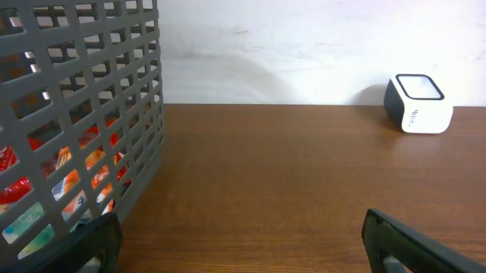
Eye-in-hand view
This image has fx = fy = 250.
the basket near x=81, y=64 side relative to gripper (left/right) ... left
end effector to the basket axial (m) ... 0.126
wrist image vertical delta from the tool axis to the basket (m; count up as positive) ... +0.039
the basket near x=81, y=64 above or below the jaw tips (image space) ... above
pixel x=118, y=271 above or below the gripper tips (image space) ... below
